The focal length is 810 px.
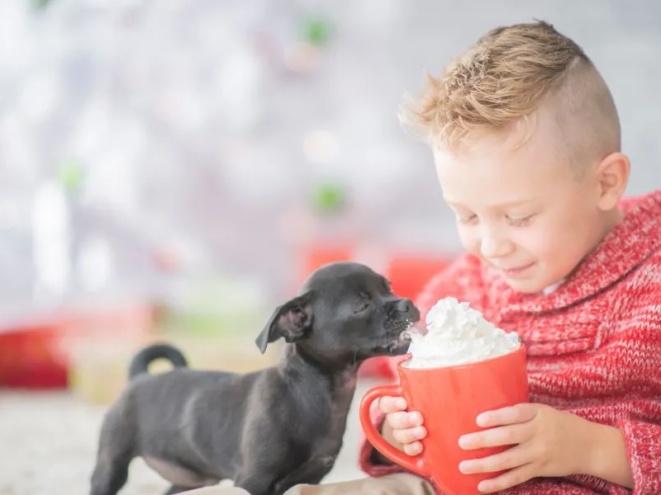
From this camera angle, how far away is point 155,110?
3.12 metres

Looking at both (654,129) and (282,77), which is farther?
(282,77)

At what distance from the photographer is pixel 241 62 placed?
3.01 meters

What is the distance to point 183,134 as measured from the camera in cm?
312

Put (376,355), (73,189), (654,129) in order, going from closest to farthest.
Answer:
(376,355) → (654,129) → (73,189)

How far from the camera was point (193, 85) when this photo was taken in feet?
10.2

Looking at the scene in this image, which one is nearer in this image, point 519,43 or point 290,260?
point 519,43

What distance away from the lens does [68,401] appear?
253cm

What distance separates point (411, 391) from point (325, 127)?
2.36m

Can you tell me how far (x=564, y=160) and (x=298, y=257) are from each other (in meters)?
2.17

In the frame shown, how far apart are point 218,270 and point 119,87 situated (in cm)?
80

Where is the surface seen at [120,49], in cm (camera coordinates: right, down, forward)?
(-81, -76, 312)

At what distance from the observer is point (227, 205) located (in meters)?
3.19

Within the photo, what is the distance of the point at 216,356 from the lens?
96.7 inches

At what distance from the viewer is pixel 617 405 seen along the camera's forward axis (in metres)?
1.06

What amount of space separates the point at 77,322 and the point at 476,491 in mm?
2273

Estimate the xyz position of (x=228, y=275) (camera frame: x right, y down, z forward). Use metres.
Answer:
(-0.40, 0.11, 3.19)

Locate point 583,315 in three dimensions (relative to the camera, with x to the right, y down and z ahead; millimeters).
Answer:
(339, 91, 1094)

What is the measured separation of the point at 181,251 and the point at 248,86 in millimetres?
687

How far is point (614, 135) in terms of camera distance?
1112mm

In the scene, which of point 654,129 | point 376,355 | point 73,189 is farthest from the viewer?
point 73,189

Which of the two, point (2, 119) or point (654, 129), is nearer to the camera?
point (654, 129)

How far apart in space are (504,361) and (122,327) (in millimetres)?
2264
